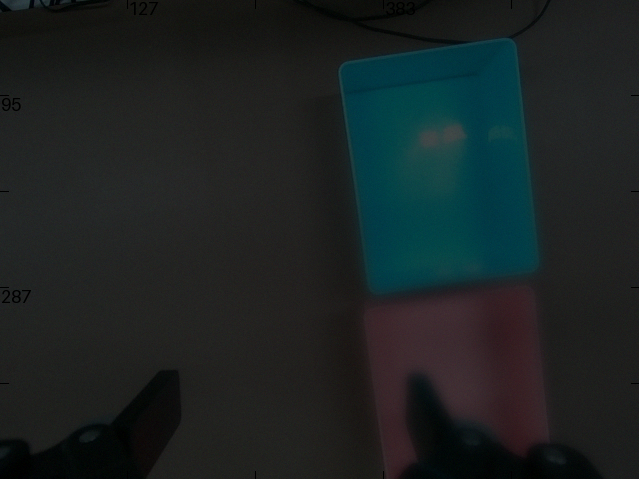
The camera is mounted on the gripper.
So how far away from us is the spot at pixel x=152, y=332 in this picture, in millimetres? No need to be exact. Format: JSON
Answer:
{"result_mm": 647}
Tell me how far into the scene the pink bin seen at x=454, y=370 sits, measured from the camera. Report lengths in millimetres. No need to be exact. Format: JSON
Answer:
{"result_mm": 641}
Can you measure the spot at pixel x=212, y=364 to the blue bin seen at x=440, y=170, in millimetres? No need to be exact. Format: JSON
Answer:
{"result_mm": 499}
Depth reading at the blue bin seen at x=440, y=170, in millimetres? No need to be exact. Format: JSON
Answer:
{"result_mm": 628}
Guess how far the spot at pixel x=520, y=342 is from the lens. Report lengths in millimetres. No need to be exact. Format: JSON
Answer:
{"result_mm": 588}
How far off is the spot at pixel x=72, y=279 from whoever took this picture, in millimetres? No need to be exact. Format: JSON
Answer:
{"result_mm": 643}
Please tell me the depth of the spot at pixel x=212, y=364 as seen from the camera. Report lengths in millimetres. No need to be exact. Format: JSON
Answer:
{"result_mm": 649}
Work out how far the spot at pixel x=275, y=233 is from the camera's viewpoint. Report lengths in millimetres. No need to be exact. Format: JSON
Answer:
{"result_mm": 635}
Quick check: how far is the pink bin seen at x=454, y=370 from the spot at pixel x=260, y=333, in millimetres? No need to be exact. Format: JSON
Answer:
{"result_mm": 330}
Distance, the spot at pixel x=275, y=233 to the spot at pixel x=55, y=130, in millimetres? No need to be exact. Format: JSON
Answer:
{"result_mm": 399}
